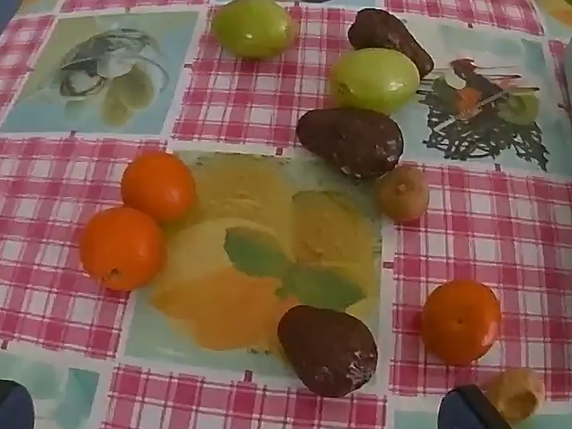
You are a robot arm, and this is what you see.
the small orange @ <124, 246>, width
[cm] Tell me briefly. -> The small orange @ <124, 246> is roughly 3.8 cm across.
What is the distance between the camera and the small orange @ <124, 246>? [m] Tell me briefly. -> The range from the camera to the small orange @ <124, 246> is 0.208 m.
